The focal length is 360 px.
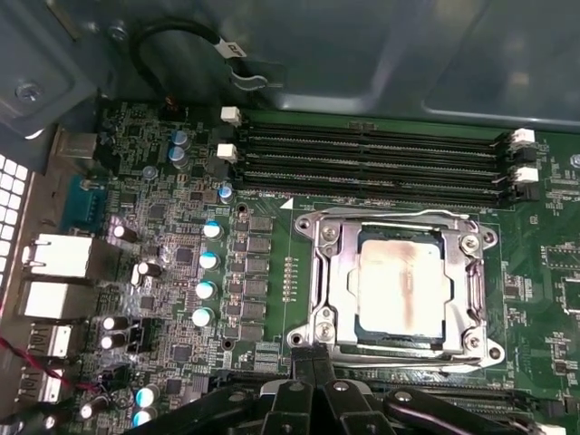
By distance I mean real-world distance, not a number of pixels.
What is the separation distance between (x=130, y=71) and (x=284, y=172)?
8.7cm

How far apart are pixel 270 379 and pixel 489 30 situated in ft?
0.551

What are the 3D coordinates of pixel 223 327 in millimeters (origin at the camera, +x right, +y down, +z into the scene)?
(-31, 50, 170)

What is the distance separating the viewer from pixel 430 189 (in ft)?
0.608

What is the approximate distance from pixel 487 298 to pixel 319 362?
0.096 meters

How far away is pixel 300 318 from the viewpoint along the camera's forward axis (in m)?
0.171

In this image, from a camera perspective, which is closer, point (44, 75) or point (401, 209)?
point (44, 75)

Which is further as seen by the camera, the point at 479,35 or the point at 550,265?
the point at 550,265

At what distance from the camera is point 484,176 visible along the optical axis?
0.186 metres

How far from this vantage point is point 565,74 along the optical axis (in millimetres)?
156

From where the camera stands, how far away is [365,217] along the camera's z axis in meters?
0.180

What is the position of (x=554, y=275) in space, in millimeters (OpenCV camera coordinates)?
(134, 27, 179)

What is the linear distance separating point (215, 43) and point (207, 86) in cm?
3.3

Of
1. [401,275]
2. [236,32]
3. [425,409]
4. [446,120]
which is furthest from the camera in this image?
[446,120]

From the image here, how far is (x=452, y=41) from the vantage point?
141mm

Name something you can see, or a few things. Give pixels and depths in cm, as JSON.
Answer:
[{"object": "cpu cover", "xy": [334, 273], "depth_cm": 17.1}]

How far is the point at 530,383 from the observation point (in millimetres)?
167

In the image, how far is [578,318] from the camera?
17.4 cm
